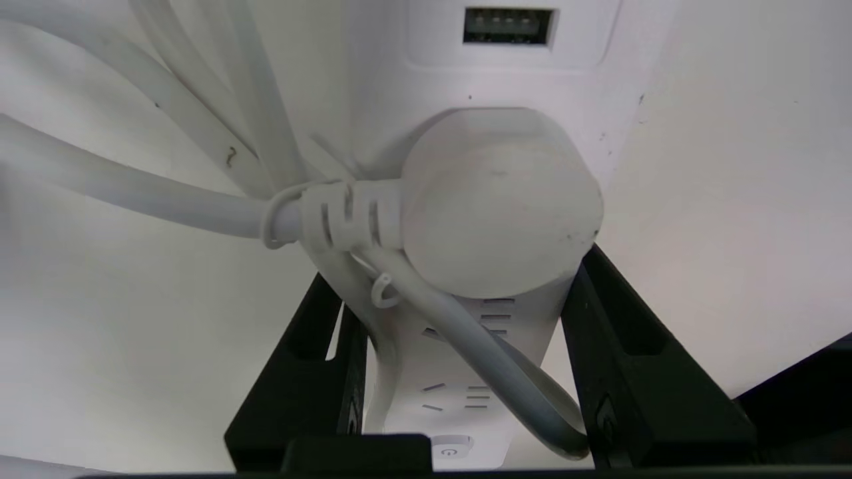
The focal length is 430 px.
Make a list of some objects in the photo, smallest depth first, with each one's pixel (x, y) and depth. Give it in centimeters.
1. white power cable: [160, 24], 10.4 cm
2. white power cable: [68, 22], 10.6 cm

